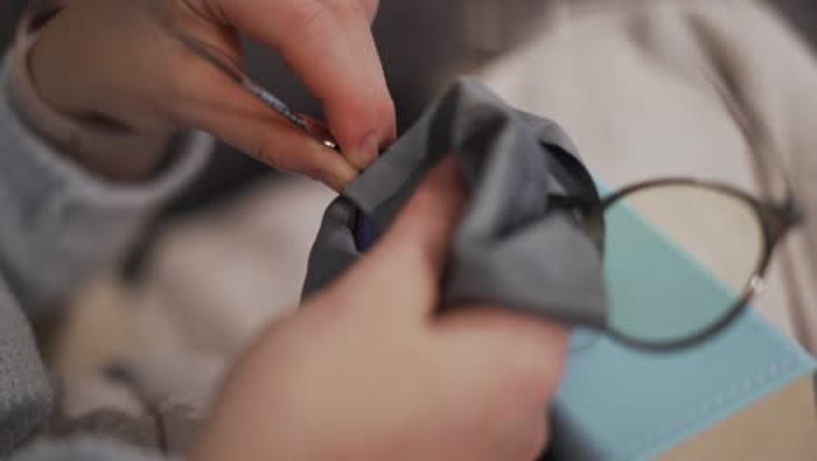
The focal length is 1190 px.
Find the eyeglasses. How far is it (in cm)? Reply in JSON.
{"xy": [681, 255], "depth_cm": 38.1}
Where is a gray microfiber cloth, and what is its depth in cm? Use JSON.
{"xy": [496, 208], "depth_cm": 32.9}
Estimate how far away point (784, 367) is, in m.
0.36
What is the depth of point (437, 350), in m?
0.32
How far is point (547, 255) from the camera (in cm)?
32.7
